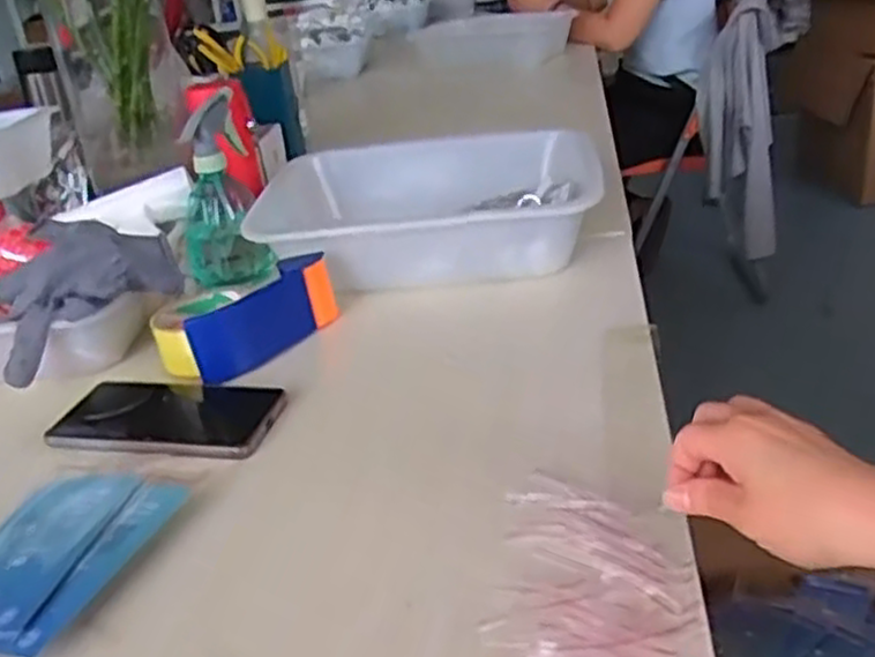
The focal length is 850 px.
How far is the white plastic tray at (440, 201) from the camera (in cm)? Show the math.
Opposite edges: (242, 228), (601, 199)
True size ~ 36.8 cm
Apparent size = sqrt((601 - 242)**2 + (228 - 199)**2) = 360 px
Depth = focal length * true size / apparent size = 850 * 36.8 / 360 = 86.9 cm
